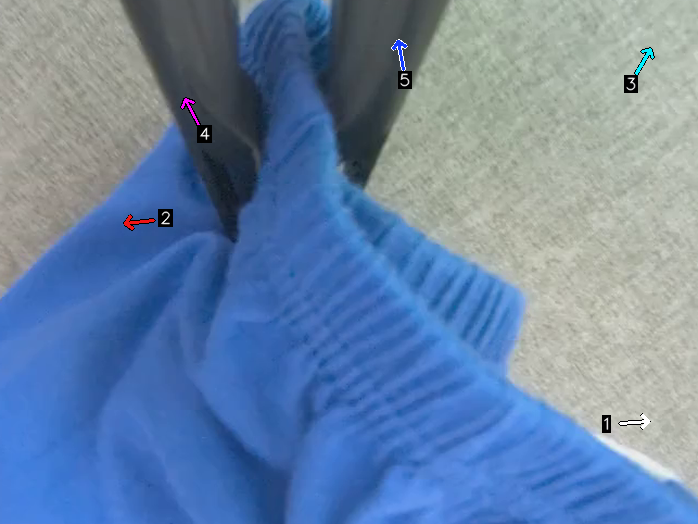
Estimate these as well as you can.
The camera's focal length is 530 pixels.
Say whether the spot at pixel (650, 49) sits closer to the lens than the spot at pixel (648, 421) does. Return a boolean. True
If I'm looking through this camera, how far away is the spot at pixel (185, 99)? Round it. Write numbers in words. Seven centimetres.
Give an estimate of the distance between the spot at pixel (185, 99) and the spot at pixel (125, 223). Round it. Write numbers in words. Six centimetres.
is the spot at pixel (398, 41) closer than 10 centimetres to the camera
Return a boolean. True
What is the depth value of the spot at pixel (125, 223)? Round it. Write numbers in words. Twelve centimetres.
